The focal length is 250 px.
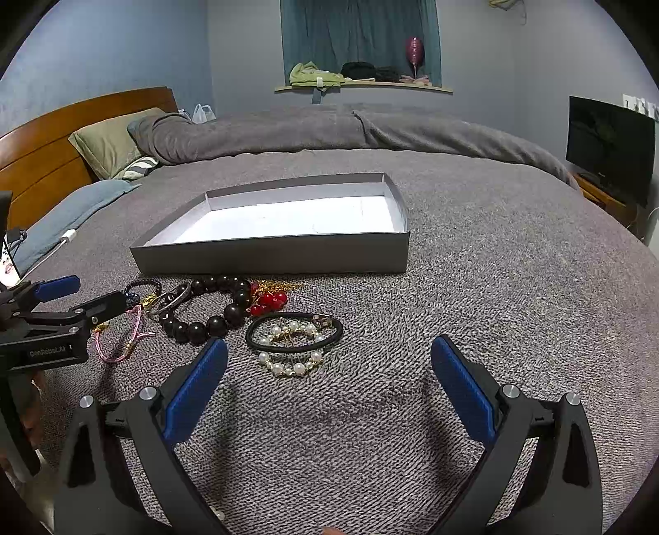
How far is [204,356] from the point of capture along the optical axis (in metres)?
0.090

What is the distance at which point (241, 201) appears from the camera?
0.376 meters

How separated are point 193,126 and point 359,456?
1.435 metres

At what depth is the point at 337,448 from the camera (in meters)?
0.101

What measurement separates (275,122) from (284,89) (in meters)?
1.484

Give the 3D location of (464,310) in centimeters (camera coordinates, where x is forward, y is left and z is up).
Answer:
(15.4, -9.2, -2.9)

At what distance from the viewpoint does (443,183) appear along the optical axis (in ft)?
1.360

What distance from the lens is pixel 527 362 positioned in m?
0.118

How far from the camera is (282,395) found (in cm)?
12.0

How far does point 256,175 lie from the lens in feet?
1.800

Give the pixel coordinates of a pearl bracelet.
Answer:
(289, 368)

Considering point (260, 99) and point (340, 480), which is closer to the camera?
point (340, 480)

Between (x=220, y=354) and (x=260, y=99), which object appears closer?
(x=220, y=354)

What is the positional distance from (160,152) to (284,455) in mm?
1242

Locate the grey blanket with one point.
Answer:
[495, 288]

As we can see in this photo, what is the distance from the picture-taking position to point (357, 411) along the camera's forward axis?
0.112 m

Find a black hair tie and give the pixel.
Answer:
(256, 342)

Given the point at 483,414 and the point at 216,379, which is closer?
the point at 483,414

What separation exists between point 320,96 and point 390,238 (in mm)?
2305

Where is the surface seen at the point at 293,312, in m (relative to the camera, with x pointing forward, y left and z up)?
(0.170, 0.025, -0.030)
